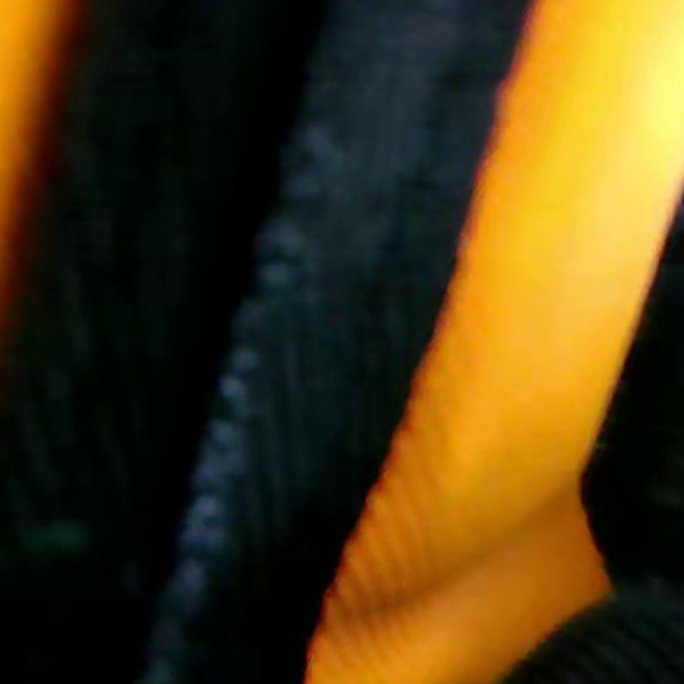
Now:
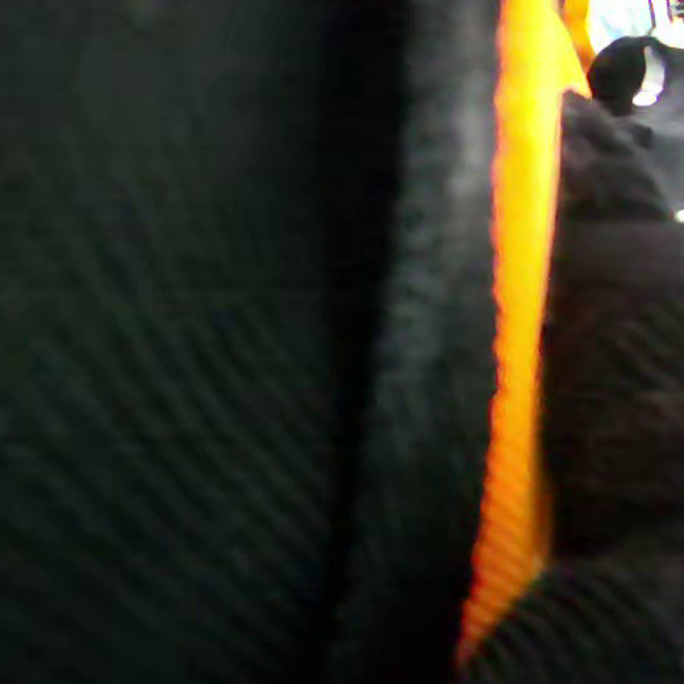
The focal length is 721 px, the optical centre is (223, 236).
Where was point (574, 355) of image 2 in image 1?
moved
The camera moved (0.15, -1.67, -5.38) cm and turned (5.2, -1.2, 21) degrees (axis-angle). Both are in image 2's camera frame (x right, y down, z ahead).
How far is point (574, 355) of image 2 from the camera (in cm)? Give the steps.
Same point in image 1: it moved, so can't triangulate
Depth by eye ≈ 8.4 cm
